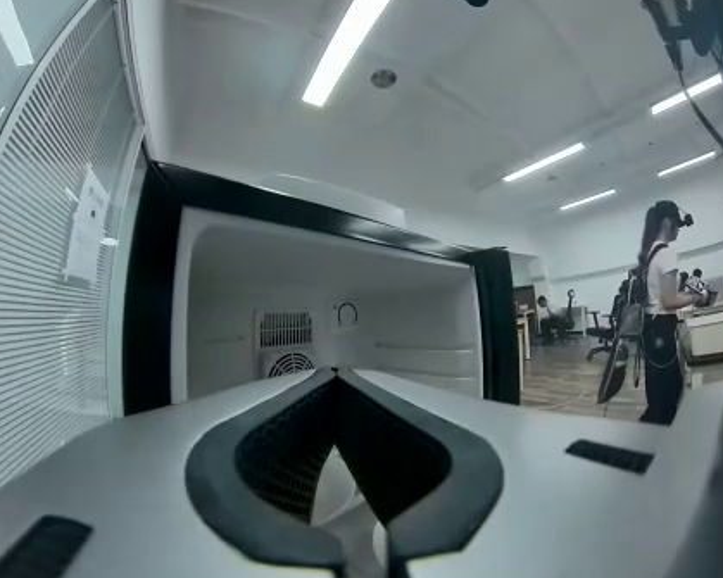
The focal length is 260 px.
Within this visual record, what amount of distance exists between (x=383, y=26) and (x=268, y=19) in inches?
41.58

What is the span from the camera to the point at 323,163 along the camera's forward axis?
3174mm

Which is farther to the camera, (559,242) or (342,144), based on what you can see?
(559,242)

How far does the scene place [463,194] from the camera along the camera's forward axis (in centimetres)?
448.4

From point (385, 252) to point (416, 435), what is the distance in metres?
0.17

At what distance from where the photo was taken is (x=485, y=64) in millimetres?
2105

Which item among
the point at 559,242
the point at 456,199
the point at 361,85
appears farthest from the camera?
the point at 559,242

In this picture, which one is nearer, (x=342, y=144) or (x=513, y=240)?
(x=342, y=144)

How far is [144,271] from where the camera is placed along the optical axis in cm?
9.6

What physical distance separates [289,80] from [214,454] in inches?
119.79

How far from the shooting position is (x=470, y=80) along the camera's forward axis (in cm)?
231.5

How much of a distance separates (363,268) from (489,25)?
10.152 ft

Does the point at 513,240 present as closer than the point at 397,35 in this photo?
No

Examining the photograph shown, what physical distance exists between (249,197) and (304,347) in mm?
303

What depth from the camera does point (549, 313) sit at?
17.373ft

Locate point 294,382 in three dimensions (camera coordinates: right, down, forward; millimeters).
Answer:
(-26, 37, 101)

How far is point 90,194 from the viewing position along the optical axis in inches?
29.01

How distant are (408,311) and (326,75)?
2012 mm

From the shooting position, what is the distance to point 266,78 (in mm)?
2006

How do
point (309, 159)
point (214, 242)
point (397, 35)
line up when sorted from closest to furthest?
point (214, 242)
point (397, 35)
point (309, 159)

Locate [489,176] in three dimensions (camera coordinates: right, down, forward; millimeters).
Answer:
(2304, -1897, 4162)

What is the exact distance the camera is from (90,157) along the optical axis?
26.65 inches

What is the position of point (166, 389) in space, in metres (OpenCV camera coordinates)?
(-0.086, 0.049, 0.099)
